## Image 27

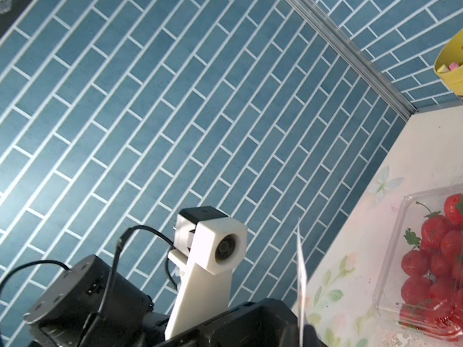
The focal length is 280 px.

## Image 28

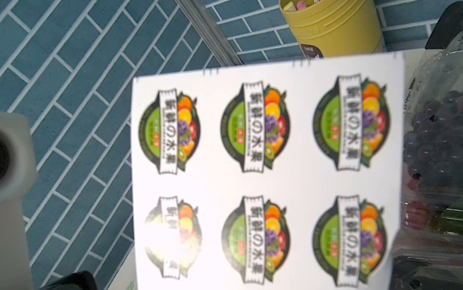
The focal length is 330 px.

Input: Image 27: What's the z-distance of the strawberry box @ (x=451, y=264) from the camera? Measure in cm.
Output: Roughly 30.1 cm.
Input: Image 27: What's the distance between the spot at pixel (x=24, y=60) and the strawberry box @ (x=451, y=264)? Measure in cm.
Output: Roughly 86.3 cm.
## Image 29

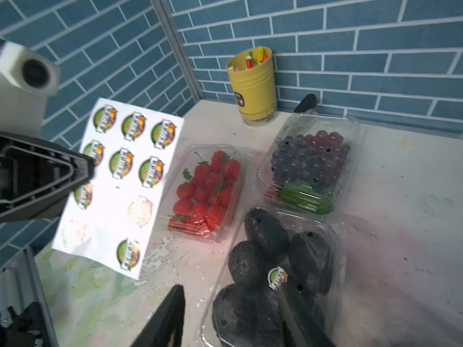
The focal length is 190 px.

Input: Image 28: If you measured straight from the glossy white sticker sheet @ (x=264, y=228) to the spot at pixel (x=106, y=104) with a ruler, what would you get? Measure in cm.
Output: Roughly 63.1 cm.
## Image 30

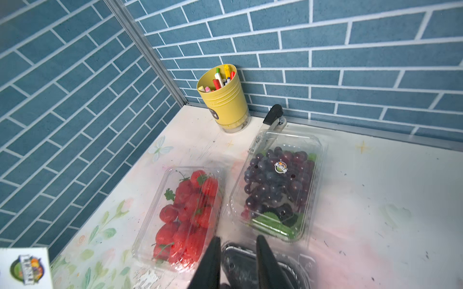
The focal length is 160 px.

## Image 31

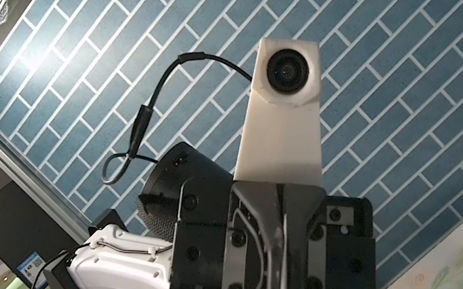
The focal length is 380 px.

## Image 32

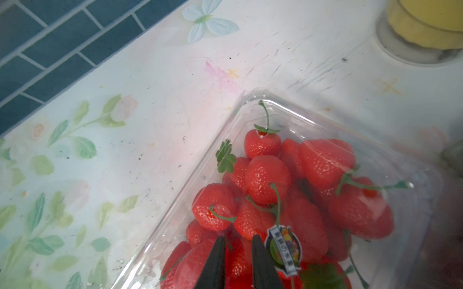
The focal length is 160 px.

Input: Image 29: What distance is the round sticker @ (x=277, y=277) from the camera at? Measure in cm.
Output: Roughly 24.2 cm.
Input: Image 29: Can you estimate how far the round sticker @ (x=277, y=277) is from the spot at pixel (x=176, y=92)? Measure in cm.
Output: Roughly 71.6 cm.
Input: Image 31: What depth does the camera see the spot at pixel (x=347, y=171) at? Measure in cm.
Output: Roughly 70.0 cm.
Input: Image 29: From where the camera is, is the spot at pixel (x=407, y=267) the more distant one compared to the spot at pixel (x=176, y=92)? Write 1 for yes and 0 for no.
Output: 0
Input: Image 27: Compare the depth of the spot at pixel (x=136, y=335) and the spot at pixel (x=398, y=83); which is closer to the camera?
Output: The spot at pixel (x=136, y=335).
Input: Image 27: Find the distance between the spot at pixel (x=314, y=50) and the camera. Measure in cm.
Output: Roughly 71.8 cm.
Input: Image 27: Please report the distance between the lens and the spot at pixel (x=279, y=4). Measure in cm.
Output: Roughly 70.9 cm.
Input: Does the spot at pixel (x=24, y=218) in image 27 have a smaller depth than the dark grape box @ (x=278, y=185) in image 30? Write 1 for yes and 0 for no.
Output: 0
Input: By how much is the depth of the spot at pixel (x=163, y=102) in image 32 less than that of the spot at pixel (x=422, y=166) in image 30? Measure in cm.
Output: 5.8 cm.
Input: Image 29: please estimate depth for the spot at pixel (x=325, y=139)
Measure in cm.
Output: Roughly 35.7 cm.
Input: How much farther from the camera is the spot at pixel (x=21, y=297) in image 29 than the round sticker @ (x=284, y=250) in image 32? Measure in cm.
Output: 33.3 cm.
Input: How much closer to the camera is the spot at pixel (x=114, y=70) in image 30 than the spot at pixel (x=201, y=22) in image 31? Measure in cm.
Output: 14.8 cm.
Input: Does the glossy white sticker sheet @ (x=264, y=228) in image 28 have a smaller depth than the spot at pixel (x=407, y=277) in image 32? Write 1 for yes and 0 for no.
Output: 1
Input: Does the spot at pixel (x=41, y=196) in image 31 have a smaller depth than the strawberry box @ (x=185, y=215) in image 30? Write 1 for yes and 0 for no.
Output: 0
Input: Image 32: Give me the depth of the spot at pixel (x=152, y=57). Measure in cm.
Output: Roughly 28.2 cm.
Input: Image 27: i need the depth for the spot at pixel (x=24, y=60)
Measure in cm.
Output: Roughly 69.5 cm.
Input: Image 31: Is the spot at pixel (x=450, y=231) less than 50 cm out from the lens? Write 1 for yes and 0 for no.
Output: 0
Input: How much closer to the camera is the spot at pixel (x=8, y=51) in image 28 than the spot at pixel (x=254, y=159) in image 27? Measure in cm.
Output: 18.2 cm.
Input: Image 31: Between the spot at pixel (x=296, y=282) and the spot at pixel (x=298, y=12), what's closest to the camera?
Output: The spot at pixel (x=296, y=282).
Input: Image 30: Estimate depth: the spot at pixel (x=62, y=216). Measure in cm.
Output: Roughly 51.8 cm.
